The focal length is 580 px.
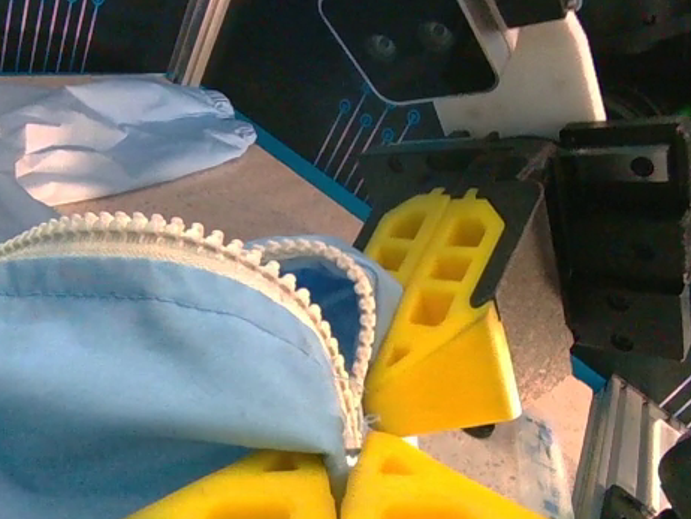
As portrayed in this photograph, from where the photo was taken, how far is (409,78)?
16.9cm

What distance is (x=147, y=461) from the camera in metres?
0.09

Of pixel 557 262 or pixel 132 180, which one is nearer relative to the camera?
pixel 557 262

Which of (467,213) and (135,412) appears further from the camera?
(467,213)

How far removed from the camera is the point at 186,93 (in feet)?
2.37

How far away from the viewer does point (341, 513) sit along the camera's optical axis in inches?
2.70

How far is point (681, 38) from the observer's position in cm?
20.3

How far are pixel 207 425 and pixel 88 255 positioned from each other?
3.0cm

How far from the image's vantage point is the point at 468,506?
7.0 centimetres

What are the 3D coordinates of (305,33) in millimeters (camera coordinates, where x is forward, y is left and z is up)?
(818, 56, 318)

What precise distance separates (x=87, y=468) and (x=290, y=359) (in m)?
0.04

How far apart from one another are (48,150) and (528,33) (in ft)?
1.44

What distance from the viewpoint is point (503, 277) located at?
0.14 meters

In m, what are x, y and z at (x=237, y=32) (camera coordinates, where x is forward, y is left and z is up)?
(0.872, 0.164, 0.343)

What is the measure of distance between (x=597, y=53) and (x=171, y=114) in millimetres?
571

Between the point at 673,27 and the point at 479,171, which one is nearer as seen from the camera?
the point at 479,171

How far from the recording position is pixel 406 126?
783mm

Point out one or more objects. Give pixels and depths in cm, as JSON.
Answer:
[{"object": "zipper", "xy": [151, 238], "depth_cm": 8.7}]
